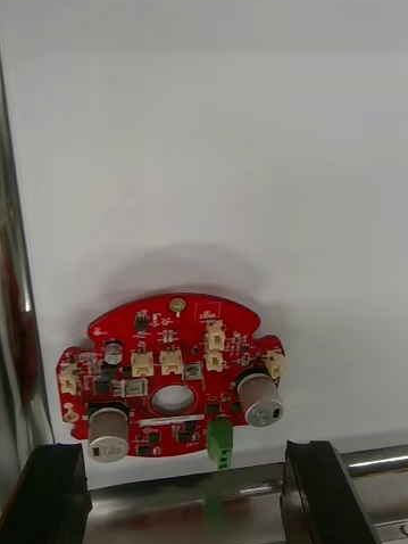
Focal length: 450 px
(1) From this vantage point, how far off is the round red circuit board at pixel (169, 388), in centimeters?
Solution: around 18.6 cm
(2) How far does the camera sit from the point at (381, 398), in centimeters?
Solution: around 21.9 cm
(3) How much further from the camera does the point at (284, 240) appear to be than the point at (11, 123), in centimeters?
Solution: around 3.5 cm
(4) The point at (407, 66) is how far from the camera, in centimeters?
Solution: around 16.3 cm
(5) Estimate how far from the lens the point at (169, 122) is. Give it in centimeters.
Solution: around 15.4 cm
